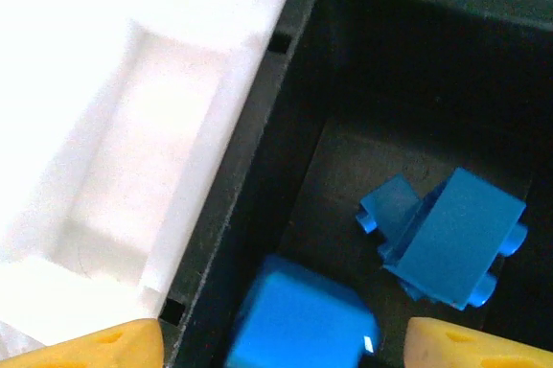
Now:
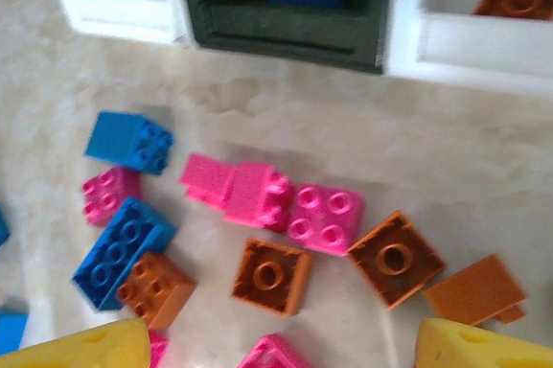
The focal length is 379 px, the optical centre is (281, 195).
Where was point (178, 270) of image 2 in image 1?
out of view
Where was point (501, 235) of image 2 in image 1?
out of view
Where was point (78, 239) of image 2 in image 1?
out of view
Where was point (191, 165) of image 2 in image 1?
out of view
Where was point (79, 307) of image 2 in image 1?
out of view
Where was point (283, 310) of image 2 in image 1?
out of view
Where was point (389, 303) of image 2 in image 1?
out of view
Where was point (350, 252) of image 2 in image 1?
out of view
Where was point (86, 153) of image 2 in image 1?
out of view
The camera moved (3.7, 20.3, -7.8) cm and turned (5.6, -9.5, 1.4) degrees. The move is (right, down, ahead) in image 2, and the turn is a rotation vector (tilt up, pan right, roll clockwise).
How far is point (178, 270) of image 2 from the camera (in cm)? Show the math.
Same point in image 1: out of view, so can't triangulate
Depth ≈ 22.6 cm
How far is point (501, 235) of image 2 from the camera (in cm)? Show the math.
Same point in image 1: out of view, so can't triangulate
Depth ≈ 17.2 cm
